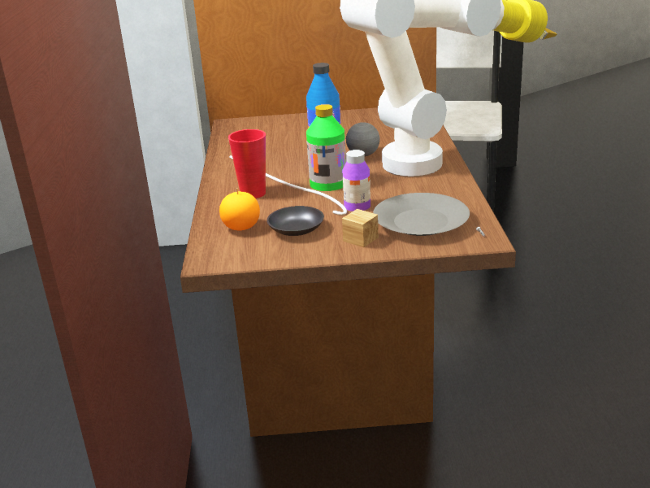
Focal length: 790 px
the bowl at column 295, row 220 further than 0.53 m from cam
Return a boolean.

true

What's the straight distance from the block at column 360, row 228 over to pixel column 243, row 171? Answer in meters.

0.28

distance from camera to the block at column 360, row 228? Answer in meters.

1.21

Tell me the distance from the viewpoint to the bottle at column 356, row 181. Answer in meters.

1.31

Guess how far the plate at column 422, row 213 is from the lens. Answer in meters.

1.31

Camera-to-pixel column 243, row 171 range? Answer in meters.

1.38

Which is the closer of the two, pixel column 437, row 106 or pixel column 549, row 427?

pixel column 437, row 106

